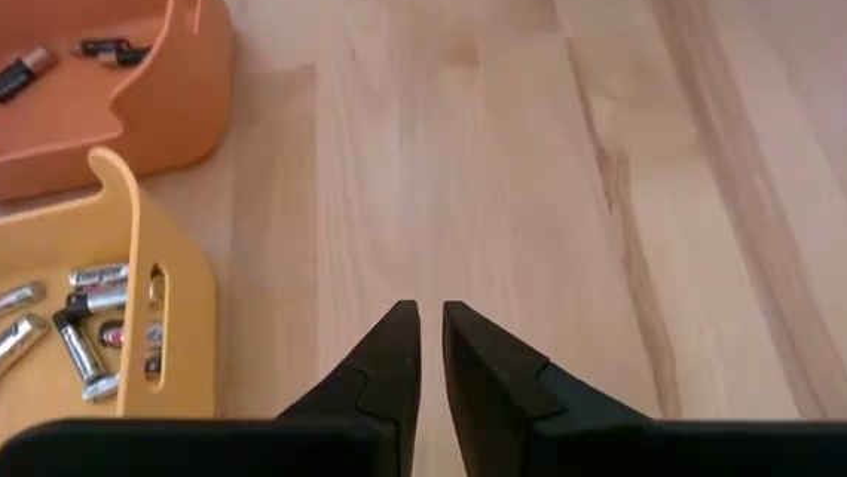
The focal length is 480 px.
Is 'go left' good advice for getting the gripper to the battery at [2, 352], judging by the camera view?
yes
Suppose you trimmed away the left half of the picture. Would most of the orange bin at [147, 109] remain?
no
